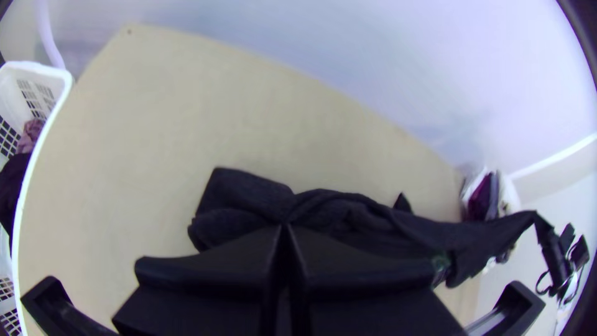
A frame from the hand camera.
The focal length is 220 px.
In the actual world, pixel <129, 229> is how far from pixel <209, 140>, in centimeters?
Approx. 14.2 cm.

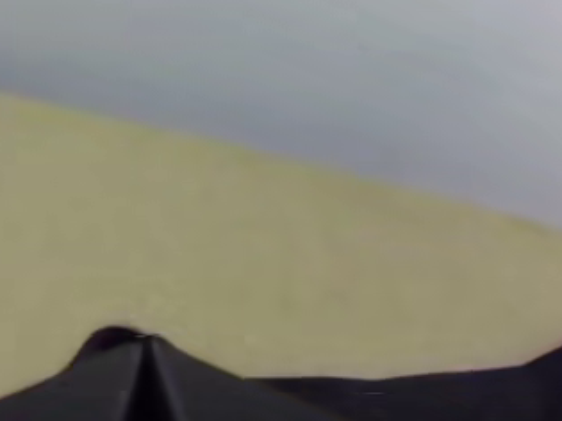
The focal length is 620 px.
In the actual world, pixel <295, 143> is how far from pixel <16, 293>, in centimeters?
Approx. 31.0 cm.

